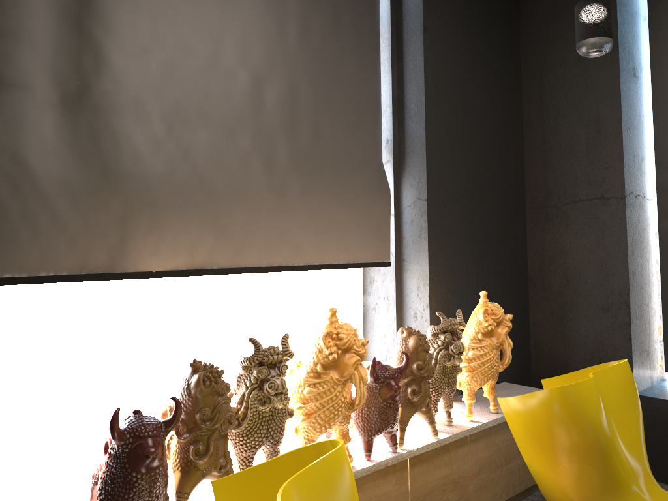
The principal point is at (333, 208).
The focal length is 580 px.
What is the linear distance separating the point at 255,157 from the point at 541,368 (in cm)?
254

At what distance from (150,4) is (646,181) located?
3.26 m

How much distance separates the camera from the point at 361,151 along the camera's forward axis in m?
3.35

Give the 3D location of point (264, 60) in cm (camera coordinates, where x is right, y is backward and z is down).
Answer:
(-35, -292, -75)

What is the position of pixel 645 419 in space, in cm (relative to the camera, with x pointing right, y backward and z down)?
(188, -348, 127)

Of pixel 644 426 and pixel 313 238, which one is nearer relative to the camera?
pixel 313 238

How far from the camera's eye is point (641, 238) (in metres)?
3.75

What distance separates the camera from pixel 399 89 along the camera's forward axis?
357cm

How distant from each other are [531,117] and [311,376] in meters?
2.74

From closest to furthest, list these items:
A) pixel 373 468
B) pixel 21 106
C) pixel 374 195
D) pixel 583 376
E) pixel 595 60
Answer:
pixel 21 106
pixel 373 468
pixel 583 376
pixel 374 195
pixel 595 60

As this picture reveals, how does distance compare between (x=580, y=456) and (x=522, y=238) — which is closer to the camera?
(x=580, y=456)

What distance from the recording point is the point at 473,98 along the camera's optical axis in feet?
12.3

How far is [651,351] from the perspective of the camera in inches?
148

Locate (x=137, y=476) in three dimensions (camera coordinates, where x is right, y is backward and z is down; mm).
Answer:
(-575, -1685, 782)

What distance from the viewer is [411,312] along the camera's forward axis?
3.43 meters

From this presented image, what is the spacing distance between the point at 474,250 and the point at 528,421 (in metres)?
1.42

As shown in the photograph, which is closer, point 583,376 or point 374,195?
point 583,376

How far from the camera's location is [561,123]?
3937mm

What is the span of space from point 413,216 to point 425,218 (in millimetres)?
94

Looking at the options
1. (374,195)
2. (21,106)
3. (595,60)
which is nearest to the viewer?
(21,106)

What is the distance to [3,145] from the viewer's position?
2.11 meters

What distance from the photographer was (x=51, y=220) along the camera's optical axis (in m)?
2.20

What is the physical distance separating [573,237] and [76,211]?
10.0ft
